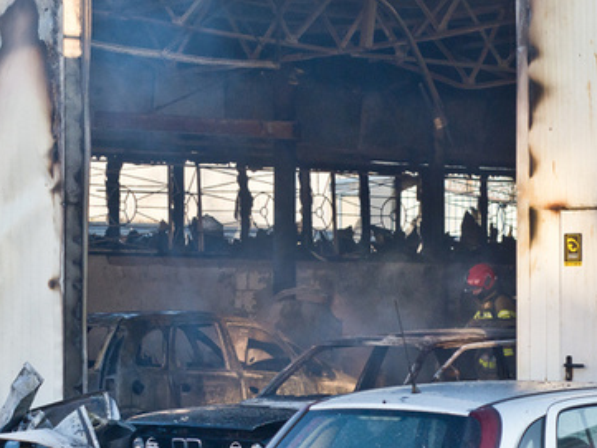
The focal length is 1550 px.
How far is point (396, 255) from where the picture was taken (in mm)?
26296

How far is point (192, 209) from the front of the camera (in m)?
23.5

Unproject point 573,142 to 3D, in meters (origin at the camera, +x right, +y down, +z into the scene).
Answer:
(1.84, -0.55, 10.70)

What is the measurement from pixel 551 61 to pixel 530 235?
47.1 inches

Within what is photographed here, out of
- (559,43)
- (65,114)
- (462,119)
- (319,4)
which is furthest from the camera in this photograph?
(462,119)

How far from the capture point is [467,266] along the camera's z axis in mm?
27162

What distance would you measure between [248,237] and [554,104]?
536 inches

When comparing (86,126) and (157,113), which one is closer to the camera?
(86,126)

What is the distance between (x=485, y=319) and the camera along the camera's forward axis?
1477cm

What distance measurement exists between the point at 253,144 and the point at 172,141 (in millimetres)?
1631

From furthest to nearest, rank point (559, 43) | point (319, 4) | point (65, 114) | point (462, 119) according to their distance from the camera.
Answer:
point (462, 119), point (319, 4), point (65, 114), point (559, 43)

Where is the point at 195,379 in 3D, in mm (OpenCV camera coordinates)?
(-983, 1494, 14863)

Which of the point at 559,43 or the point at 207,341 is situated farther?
the point at 207,341

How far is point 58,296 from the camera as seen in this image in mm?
12897

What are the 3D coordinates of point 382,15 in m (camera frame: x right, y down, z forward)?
(1.08, -2.68, 20.12)

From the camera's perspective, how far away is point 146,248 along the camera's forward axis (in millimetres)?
22751

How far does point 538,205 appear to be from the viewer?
10803mm

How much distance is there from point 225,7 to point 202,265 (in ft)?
16.8

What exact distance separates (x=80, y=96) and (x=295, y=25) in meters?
8.08

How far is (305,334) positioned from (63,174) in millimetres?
10281

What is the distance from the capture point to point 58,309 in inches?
507

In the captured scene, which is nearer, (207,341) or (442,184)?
(207,341)

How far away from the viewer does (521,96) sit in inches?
430
